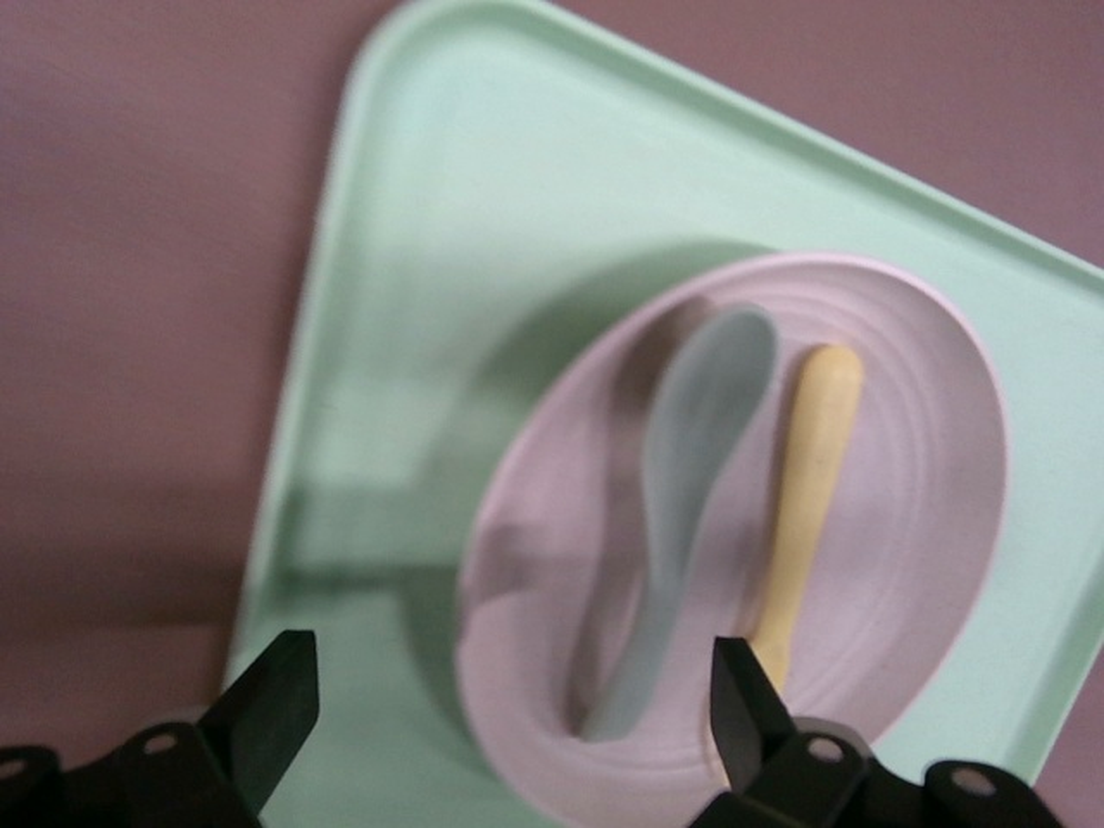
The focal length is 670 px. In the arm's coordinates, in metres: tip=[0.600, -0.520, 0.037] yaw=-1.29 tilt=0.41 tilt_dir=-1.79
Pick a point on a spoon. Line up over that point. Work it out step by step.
Spoon: at (715, 383)
Where the gripper would land: (486, 617)
Offset right in the picture ≈ 0.062 m
Offset up in the picture ≈ 0.064 m
Picture right, in the arm's axes = (cos(yaw), sin(yaw)) = (cos(-1.29), sin(-1.29)) = (0.277, -0.961)
Picture up, in the arm's axes = (-sin(yaw), cos(yaw)) = (0.961, 0.277)
Move = offset right × picture right + offset up × picture up = 0.062 × (0.277, -0.961) + 0.064 × (0.961, 0.277) = (0.079, -0.042) m
New position = tip + move = (0.600, -0.520) + (0.079, -0.042) = (0.679, -0.562) m
Distance to move = √(0.079² + (-0.042)²) = 0.089 m
Lined up before the move (within 0.02 m)? 0.089 ≥ 0.02, so no
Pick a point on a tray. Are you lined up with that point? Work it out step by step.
Tray: at (535, 173)
Where the gripper would land: (486, 617)
Offset right in the picture ≈ 0.022 m
Offset up in the picture ≈ 0.119 m
Picture right, in the arm's axes = (cos(yaw), sin(yaw)) = (cos(-1.29), sin(-1.29)) = (0.277, -0.961)
Picture up, in the arm's axes = (-sin(yaw), cos(yaw)) = (0.961, 0.277)
Move = offset right × picture right + offset up × picture up = 0.022 × (0.277, -0.961) + 0.119 × (0.961, 0.277) = (0.120, 0.012) m
New position = tip + move = (0.600, -0.520) + (0.120, 0.012) = (0.720, -0.508) m
Distance to move = √(0.120² + 0.012²) = 0.121 m
Lined up (within 0.02 m)? 0.121 ≥ 0.02, so no
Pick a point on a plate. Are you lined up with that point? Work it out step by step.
Plate: at (554, 561)
Where the gripper would land: (486, 617)
Offset right in the picture ≈ 0.022 m
Offset up in the picture ≈ 0.011 m
Picture right, in the arm's axes = (cos(yaw), sin(yaw)) = (cos(-1.29), sin(-1.29)) = (0.277, -0.961)
Picture up, in the arm's axes = (-sin(yaw), cos(yaw)) = (0.961, 0.277)
Move = offset right × picture right + offset up × picture up = 0.022 × (0.277, -0.961) + 0.011 × (0.961, 0.277) = (0.017, -0.018) m
New position = tip + move = (0.600, -0.520) + (0.017, -0.018) = (0.617, -0.538) m
Distance to move = √(0.017² + (-0.018)²) = 0.025 m
Lined up (within 0.02 m)? 0.025 ≥ 0.02, so no
